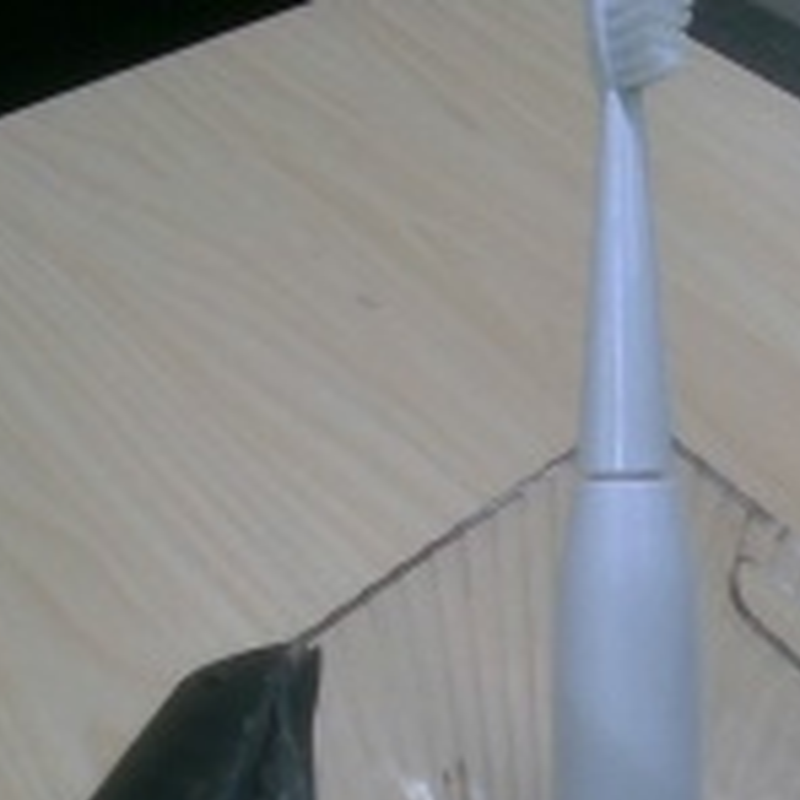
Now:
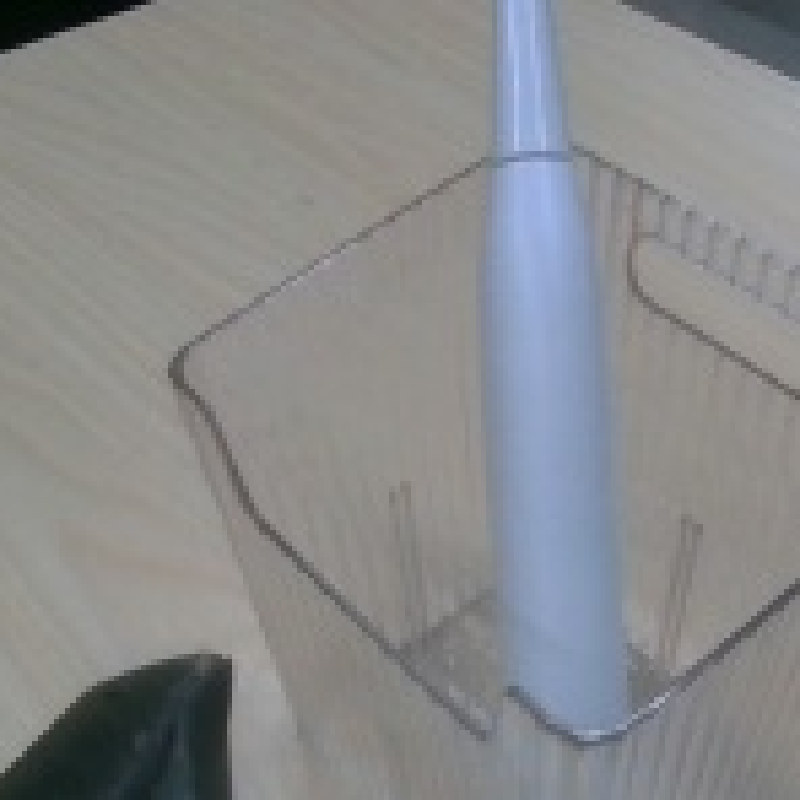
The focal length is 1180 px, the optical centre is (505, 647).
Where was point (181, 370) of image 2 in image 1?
hidden
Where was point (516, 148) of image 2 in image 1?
[616, 465]
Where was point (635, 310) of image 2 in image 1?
[734, 623]
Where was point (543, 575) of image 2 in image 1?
out of view
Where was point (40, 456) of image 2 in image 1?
[68, 619]
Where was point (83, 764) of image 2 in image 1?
on the gripper
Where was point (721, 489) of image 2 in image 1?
out of view
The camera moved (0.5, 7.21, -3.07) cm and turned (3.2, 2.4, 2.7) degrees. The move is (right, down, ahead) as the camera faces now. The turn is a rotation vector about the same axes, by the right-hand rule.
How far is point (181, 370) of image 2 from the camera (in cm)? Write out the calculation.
Same point in image 1: hidden, so can't triangulate
Depth ≈ 20.1 cm
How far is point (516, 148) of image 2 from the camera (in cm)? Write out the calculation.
Same point in image 1: (616, 465)
Lens distortion: small
Corrected for the turn = (616, 465) rotated by (-3.2, -2.4, -2.7) degrees = (559, 529)
Shift in y = 529 − 148 = 381 px
Pixels from centre = 529 − 647 = -118 px
Depth = (focal length × move down − pixels from centre × move ahead) ÷ shift = (1180 × 7.21 − (-118) × (-3.07)) ÷ 381 = (8507.8 − 362.26) ÷ 381 = 8145.54 ÷ 381 = 21.4 cm
